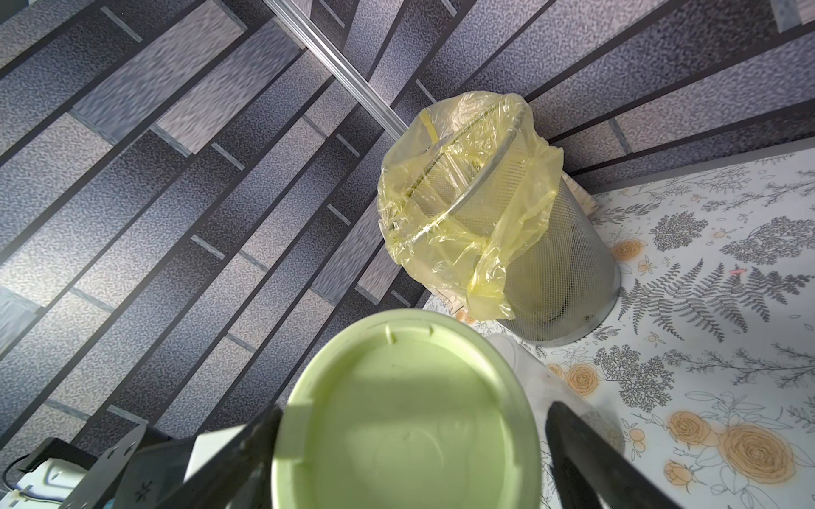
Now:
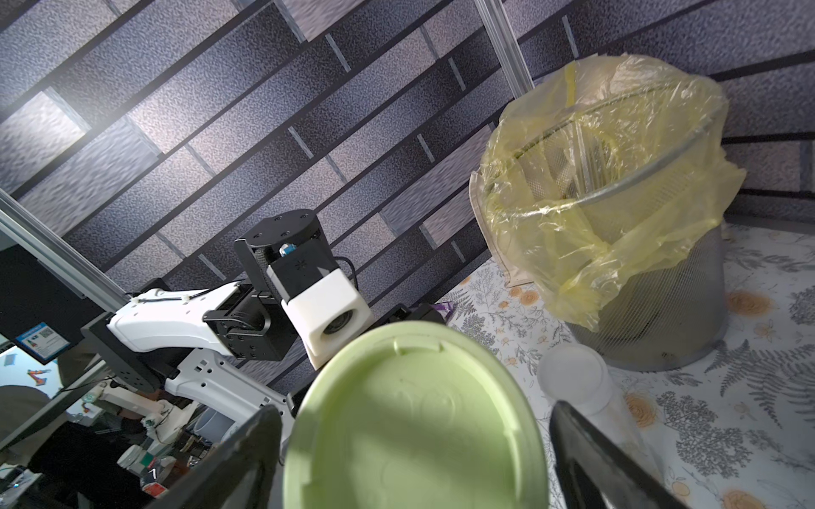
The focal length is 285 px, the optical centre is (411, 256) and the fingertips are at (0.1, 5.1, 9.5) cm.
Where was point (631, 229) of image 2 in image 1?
[499, 219]
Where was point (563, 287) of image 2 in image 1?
[469, 288]
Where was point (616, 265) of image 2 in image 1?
[495, 252]
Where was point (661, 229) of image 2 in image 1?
[518, 211]
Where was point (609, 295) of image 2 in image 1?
[501, 280]
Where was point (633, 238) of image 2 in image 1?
[501, 225]
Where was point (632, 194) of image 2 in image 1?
[486, 191]
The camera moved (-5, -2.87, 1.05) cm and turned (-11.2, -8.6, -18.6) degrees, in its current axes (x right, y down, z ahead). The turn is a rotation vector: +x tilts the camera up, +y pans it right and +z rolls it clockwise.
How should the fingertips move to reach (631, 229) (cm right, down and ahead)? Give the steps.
In image 1: (499, 219)
Lens distortion: small
With the camera's turn undone = (499, 219) rotated by (11.2, 8.6, 18.6) degrees = (570, 198)
Shift in x = 570 − 631 = -61 px
Pixels from centre = 570 − 411 = 159 px
Depth = (focal length × move right − pixels from centre × move ahead) / shift = (285 × (-5) − 159 × 1.05) / (-61) = (-1425 − 166.95) / (-61) = -1591.95 / (-61) = 26.1 cm
Right of the camera ≈ 20.2 cm
Down from the camera ≈ -2.3 cm
From the fingertips = (right, down, depth) − fingertips = (20.2, -2.3, 26.1) − (0.1, 5.1, 9.5) = (20.1, -7.4, 16.6) cm
Would closing now pinch that exact spot? no
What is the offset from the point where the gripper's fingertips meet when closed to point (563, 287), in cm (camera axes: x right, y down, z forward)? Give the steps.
In image 1: (469, 288)
Lens distortion: small
With the camera's turn undone = (469, 288) rotated by (11.2, 8.6, 18.6) degrees = (509, 258)
Shift in x = 509 − 563 = -54 px
Pixels from centre = 509 − 411 = 98 px
Depth = (focal length × move right − pixels from centre × move ahead) / shift = (285 × (-5) − 98 × 1.05) / (-54) = (-1425 − 102.9) / (-54) = -1527.9 / (-54) = 28.3 cm
Right of the camera ≈ 15.1 cm
Down from the camera ≈ 2.9 cm
From the fingertips = (right, down, depth) − fingertips = (15.1, 2.9, 28.3) − (0.1, 5.1, 9.5) = (15.0, -2.2, 18.8) cm
Would closing now pinch that exact spot? no
